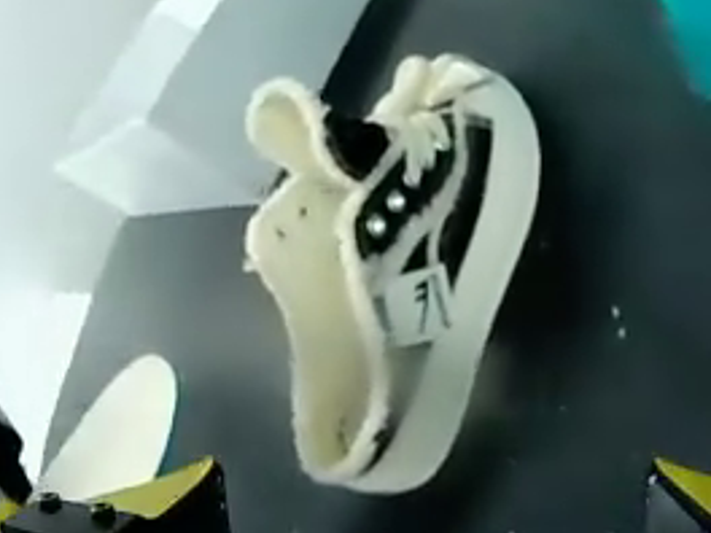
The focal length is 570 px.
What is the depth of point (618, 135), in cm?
30.5
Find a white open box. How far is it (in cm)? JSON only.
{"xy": [222, 41], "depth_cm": 44.7}
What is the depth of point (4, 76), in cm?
119.5
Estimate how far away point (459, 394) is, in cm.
27.6
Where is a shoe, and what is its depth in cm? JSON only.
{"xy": [386, 254], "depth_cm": 25.3}
